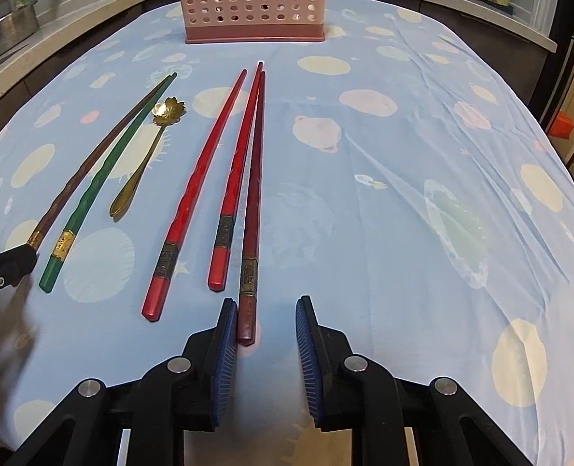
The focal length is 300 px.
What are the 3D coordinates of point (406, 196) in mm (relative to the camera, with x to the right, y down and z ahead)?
(70, -21, 166)

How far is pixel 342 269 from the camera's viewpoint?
0.139 metres

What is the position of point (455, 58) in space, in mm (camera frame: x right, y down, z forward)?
(246, -249, 326)

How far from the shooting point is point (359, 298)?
130mm

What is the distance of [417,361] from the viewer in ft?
0.367

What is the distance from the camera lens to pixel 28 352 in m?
0.104

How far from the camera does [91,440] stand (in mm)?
44

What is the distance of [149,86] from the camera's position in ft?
0.817

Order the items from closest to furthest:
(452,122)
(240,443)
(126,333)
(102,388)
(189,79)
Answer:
(102,388) → (240,443) → (126,333) → (452,122) → (189,79)

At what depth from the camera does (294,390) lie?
10.7cm

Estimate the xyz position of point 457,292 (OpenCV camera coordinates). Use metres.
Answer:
(0.086, 0.029, 0.130)

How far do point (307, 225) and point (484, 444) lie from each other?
12.6 centimetres

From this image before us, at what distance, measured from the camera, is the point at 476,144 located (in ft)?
0.663

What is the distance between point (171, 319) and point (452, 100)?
11.79 inches

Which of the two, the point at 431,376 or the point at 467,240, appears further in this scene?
the point at 467,240

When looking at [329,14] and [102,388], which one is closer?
[102,388]

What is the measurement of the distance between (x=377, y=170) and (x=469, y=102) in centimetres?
17.8

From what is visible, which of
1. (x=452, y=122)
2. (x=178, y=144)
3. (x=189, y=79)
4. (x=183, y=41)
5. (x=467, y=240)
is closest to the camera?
(x=467, y=240)

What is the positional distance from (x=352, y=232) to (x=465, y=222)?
0.074 m

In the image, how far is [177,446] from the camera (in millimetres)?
51

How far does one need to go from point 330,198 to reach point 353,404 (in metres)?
0.116

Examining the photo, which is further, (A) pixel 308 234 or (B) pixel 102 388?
(A) pixel 308 234

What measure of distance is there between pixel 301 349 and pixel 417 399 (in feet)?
0.162
